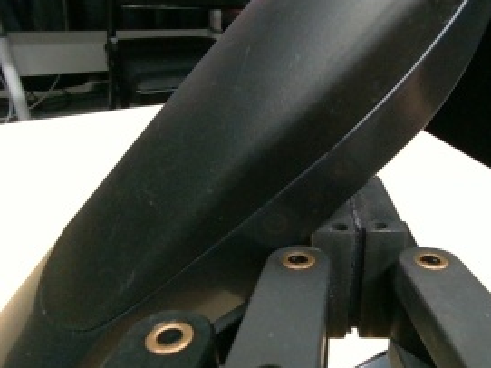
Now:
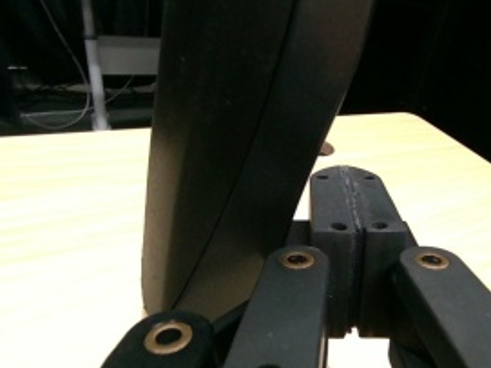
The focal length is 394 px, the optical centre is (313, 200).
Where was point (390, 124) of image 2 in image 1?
hidden
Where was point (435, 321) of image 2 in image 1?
on the gripper
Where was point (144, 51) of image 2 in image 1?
[65, 47]
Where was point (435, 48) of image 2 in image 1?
hidden
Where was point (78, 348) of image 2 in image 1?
out of view
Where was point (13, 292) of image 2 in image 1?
out of view
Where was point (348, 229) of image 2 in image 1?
on the gripper
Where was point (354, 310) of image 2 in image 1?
on the gripper
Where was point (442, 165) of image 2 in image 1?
hidden
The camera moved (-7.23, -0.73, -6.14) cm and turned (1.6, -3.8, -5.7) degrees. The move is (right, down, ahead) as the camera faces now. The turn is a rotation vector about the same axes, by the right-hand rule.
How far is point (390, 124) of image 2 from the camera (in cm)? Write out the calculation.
Same point in image 1: hidden, so can't triangulate
Estimated depth ≈ 65.3 cm
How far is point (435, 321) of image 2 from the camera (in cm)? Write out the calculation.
Same point in image 1: it moves with the camera, so can't triangulate
Estimated depth ≈ 6.0 cm
